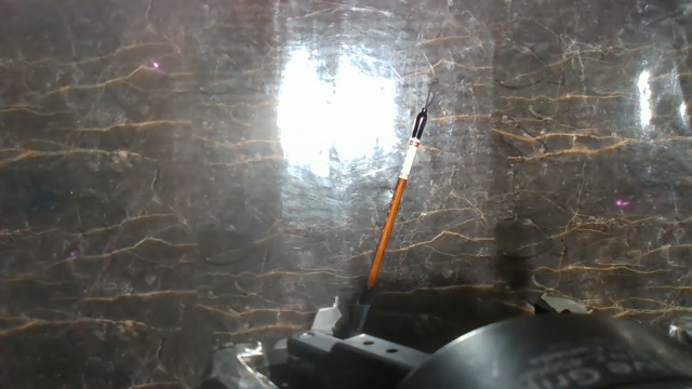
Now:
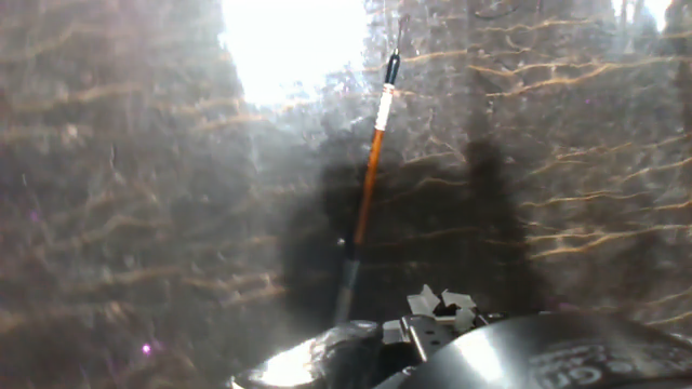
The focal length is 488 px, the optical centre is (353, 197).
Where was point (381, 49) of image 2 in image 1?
[410, 107]
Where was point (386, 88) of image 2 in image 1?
[412, 141]
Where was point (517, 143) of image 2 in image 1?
[536, 206]
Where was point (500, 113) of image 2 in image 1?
[520, 176]
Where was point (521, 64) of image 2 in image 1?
[543, 131]
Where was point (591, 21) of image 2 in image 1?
[613, 97]
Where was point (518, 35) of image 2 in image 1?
[541, 105]
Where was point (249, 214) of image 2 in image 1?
[270, 247]
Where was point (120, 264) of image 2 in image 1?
[142, 281]
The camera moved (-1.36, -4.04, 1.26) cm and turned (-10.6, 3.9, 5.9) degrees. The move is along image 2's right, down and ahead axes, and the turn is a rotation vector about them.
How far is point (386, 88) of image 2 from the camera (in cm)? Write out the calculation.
Match in image 1: (412, 141)
Lens distortion: small
Without the rotation = (412, 141) rotated by (10.6, -3.9, -5.9) degrees = (369, 43)
Shift in y = 43 − 88 = -45 px
Pixels from centre = 43 − 197 = -154 px
Depth = (focal length × move down − pixels from centre × move ahead) ÷ shift = (488 × (-4.04) − (-154) × 1.26) ÷ (-45) = (-1971.52 − (-194.04)) ÷ (-45) = -1777.48 ÷ (-45) = 39.5 cm
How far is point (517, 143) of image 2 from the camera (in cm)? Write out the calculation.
Match in image 1: (536, 206)
Lens distortion: small
Without the rotation = (536, 206) rotated by (10.6, -3.9, -5.9) degrees = (497, 99)
Shift in y = 99 − 143 = -44 px
Pixels from centre = 99 − 197 = -98 px
Depth = (focal length × move down − pixels from centre × move ahead) ÷ shift = (488 × (-4.04) − (-98) × 1.26) ÷ (-44) = (-1971.52 − (-123.48)) ÷ (-44) = -1848.04 ÷ (-44) = 42.0 cm
